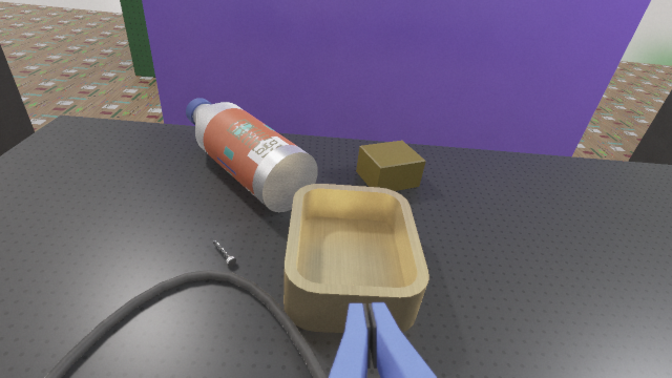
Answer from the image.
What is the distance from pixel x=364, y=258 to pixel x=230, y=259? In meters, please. 0.10
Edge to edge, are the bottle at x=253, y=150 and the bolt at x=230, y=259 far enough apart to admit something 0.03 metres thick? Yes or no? Yes.
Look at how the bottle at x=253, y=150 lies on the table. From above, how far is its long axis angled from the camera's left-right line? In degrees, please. 48
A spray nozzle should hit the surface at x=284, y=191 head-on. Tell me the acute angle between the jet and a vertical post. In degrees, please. 90
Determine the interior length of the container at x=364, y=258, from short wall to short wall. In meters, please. 0.10
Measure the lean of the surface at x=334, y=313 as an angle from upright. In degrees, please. 0
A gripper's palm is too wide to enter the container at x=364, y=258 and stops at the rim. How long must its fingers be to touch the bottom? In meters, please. 0.03
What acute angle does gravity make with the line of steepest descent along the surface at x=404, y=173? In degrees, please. 0
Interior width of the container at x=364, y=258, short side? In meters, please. 0.08
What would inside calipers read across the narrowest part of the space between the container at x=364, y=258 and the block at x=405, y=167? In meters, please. 0.04
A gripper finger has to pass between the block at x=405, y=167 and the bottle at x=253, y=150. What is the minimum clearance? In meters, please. 0.06
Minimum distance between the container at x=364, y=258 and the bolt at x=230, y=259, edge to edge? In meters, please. 0.04
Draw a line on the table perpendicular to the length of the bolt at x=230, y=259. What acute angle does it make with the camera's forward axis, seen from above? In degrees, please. 48
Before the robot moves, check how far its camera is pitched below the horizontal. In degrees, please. 34
